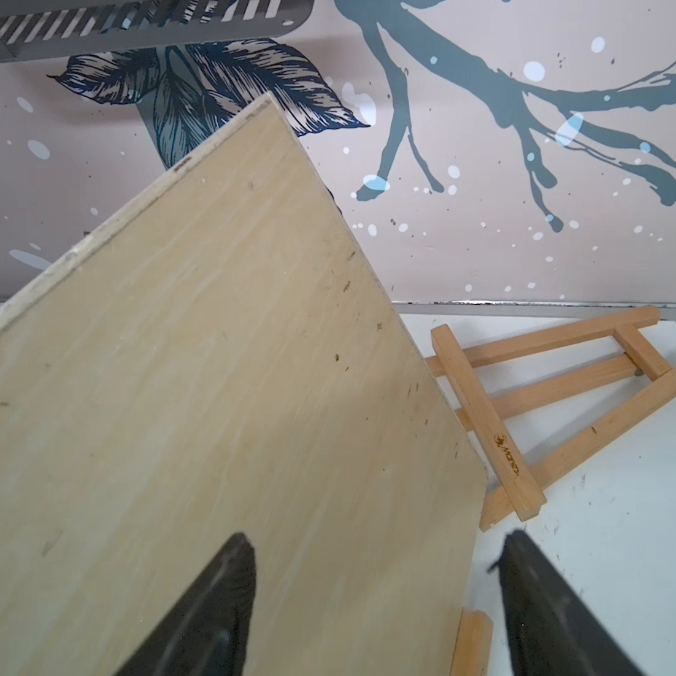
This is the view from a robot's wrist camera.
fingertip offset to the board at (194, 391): 64 mm left, 3 mm up, 54 mm forward
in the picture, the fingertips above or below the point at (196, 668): above
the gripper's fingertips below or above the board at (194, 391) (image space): below
